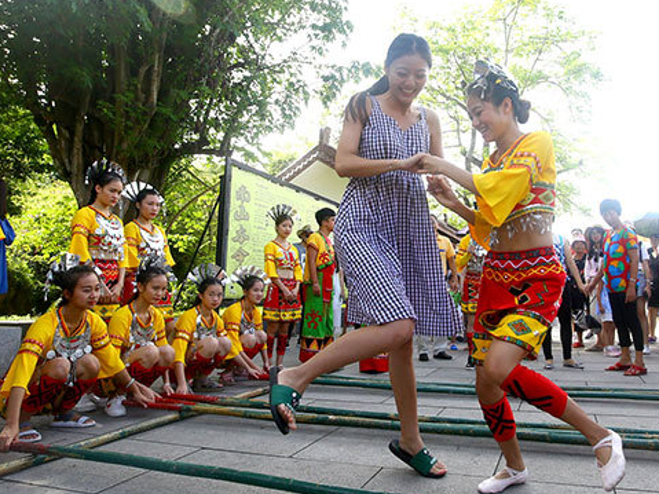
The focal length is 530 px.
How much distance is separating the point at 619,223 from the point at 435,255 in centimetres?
389

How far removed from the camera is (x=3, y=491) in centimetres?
244

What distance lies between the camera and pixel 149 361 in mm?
4167

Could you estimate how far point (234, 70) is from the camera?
33.1ft

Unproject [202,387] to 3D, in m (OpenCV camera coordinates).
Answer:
(-1.09, 1.25, 5.01)

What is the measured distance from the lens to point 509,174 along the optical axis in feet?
6.65

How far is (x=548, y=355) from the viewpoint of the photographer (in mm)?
5654

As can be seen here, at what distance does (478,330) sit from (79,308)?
8.08ft

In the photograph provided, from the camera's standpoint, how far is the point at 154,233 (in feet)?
16.4

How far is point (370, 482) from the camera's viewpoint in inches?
91.0

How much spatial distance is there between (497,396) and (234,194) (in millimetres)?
5801

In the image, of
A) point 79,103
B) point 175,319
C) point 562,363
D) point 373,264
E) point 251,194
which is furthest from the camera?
point 79,103

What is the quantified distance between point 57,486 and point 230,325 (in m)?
2.73

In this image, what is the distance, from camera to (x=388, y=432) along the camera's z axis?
3201mm

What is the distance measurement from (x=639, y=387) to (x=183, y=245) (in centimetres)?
1301

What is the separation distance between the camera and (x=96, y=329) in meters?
3.64

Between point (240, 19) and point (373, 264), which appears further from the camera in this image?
point (240, 19)

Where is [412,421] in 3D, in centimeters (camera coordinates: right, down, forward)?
(37, 78, 235)

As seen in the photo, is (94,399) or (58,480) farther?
(94,399)

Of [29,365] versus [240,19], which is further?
[240,19]

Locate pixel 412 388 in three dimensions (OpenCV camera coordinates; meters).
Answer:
(0.37, 0.63, 2.36)

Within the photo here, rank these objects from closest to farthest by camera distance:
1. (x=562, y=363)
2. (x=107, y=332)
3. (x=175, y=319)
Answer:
1. (x=107, y=332)
2. (x=175, y=319)
3. (x=562, y=363)

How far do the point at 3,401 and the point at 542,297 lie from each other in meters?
2.87
